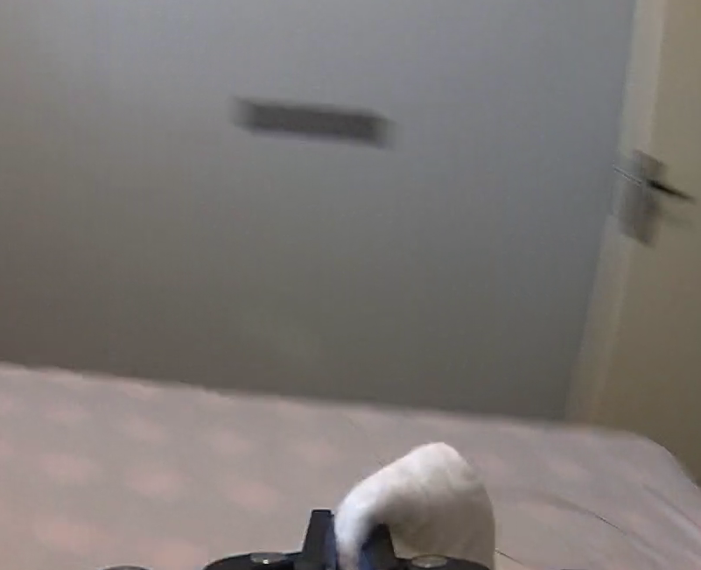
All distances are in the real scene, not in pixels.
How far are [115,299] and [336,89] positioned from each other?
934 mm

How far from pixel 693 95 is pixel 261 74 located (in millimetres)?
1289

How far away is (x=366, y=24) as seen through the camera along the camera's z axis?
1831 millimetres

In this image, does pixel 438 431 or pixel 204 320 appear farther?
pixel 204 320

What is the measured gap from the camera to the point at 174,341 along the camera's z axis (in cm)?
201.3

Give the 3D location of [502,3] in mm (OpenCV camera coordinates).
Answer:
(443, -846, 1792)

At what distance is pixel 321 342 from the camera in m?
2.003

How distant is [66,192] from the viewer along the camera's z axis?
1.931m

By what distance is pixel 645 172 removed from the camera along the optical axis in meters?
1.787

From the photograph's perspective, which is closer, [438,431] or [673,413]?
[438,431]

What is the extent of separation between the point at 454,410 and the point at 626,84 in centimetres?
115.1

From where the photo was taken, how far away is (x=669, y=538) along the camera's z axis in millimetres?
896

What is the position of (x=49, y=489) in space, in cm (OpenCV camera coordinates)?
(-43.5, 28.2, 84.3)

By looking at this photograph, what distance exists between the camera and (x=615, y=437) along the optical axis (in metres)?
1.277

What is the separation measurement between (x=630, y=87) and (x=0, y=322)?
2162 mm

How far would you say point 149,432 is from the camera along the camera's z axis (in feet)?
3.472

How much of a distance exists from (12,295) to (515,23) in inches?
70.82

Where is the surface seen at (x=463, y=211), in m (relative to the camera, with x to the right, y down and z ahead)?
(0.332, -0.221, 1.927)

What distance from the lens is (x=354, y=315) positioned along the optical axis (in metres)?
1.987

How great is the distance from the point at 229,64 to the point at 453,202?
78.0cm
